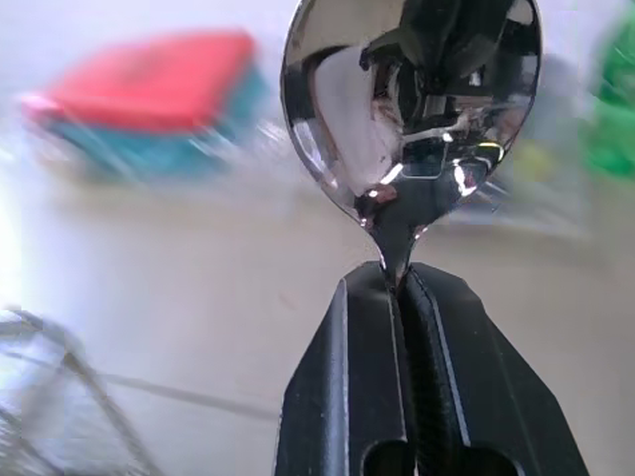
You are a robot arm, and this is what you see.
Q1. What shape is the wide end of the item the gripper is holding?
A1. It is a rounded oval that narrows toward the gripper.

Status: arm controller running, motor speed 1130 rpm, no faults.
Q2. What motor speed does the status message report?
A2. The reported motor speed is 1130 rpm.

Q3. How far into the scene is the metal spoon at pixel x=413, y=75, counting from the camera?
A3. ~10 centimetres

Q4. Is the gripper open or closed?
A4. The gripper is closed on the thin part of the item it holds.

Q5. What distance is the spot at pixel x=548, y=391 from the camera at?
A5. ~7 centimetres

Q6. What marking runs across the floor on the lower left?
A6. a thin dark line

